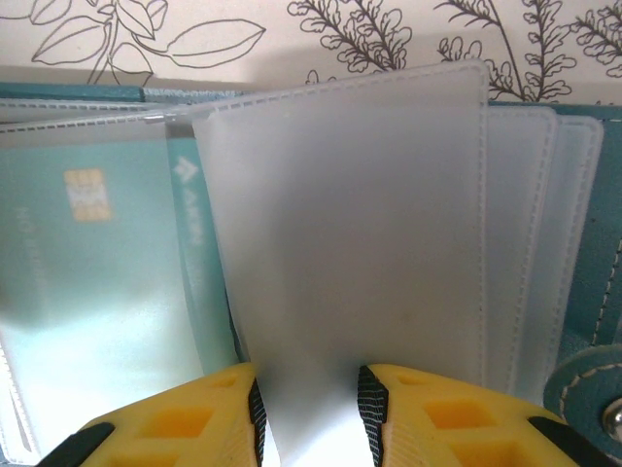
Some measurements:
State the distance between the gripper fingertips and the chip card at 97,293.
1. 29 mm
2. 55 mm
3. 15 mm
2
